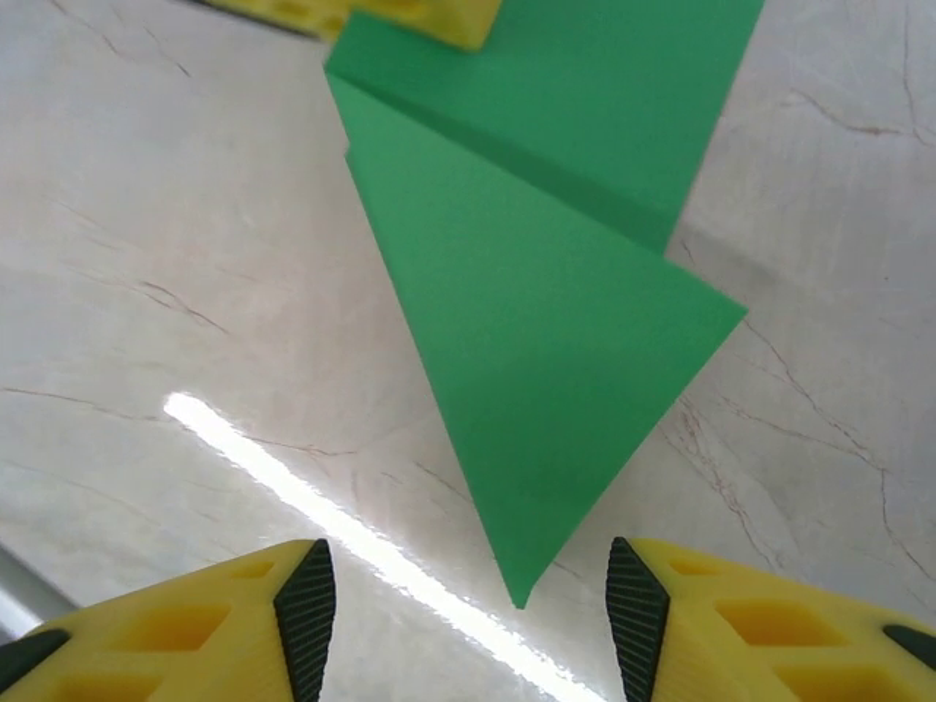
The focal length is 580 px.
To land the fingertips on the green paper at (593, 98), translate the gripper 3.5 cm to the right, 6.6 cm up and 10.6 cm forward.
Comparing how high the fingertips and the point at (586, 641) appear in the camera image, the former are higher.
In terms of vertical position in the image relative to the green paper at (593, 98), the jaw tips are further down.
